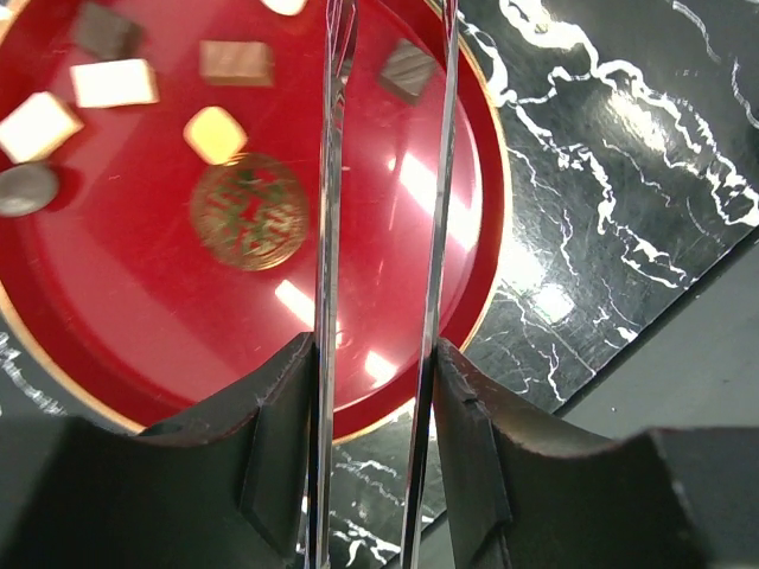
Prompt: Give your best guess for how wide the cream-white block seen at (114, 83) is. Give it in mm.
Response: Approx. 22 millimetres.

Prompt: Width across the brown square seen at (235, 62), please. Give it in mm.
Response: Approx. 22 millimetres.

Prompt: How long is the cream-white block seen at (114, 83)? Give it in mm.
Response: Approx. 43 millimetres.

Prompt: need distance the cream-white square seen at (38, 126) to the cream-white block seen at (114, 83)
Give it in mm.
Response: Approx. 50 millimetres.

